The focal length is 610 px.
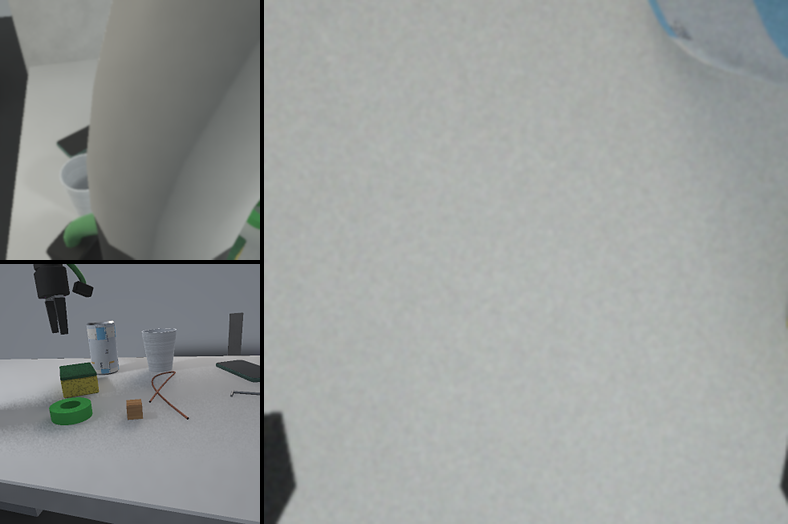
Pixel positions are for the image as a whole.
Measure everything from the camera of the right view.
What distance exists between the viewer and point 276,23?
0.17 metres

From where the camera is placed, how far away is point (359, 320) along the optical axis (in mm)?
206

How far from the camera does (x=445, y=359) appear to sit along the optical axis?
21.2cm

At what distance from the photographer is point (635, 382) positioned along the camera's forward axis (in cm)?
21.7

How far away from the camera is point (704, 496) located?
0.24m

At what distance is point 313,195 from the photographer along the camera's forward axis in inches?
7.46

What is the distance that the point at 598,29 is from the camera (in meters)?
0.17

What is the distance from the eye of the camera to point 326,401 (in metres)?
0.22
